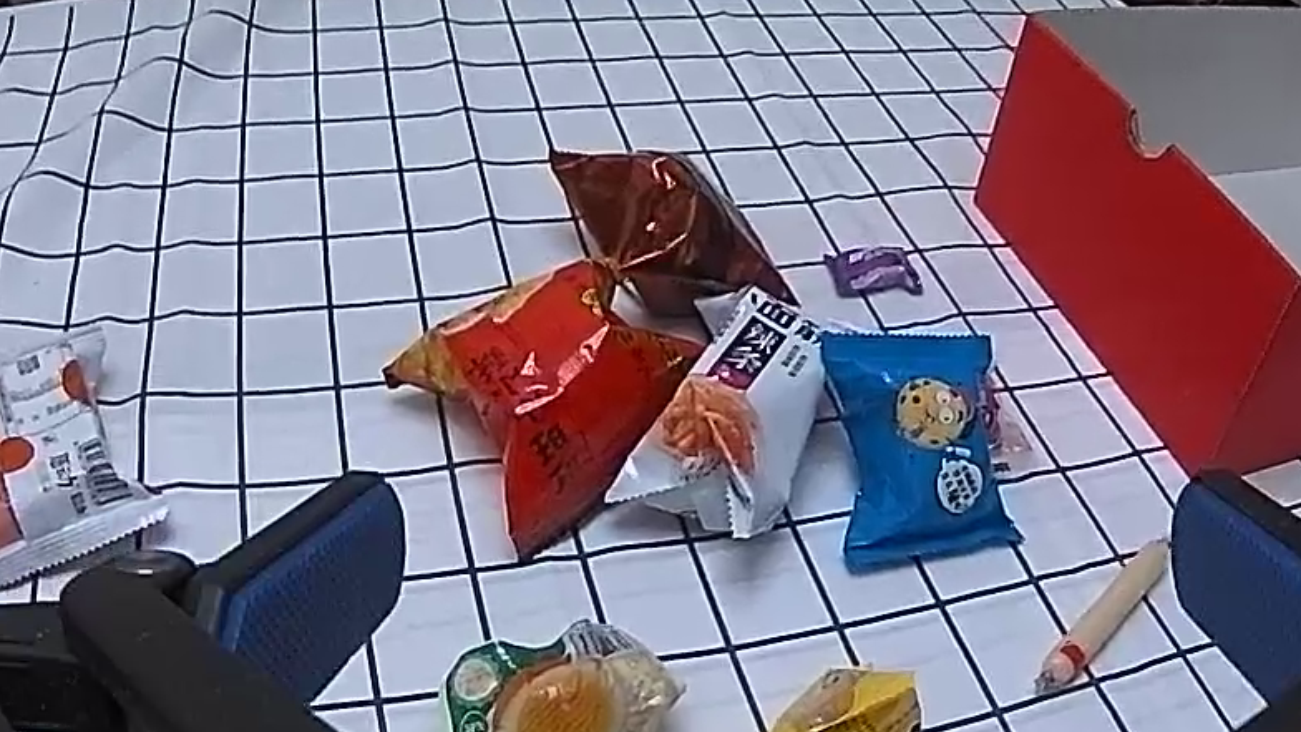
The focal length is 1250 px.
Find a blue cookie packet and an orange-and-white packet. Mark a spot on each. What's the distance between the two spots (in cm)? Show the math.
Blue cookie packet: at (916, 444), depth ≈ 40.7 cm
Orange-and-white packet: at (42, 460), depth ≈ 33.9 cm
Offset across the image ≈ 28.0 cm
Depth offset = 40.7 − 33.9 = 6.8 cm
Total distance = √(offset across the image² + depth offset²) = √(28.0² + 6.8²) = 28.8 cm
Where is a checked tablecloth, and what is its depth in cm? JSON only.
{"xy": [175, 145], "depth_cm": 52.9}
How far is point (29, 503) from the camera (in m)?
0.326
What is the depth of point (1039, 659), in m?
0.384
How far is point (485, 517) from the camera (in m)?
0.397
